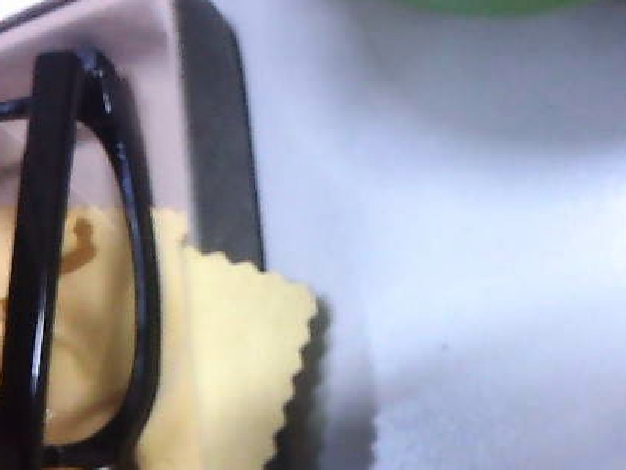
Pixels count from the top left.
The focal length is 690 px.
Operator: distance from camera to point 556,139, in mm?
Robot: ~89 millimeters
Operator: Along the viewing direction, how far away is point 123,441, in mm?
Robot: ~108 millimeters
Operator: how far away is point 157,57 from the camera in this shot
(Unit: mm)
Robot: ~110 millimeters
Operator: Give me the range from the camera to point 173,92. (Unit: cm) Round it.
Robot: ~11 centimeters
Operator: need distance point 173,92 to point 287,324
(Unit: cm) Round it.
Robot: ~4 centimeters
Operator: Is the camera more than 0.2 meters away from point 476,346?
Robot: no
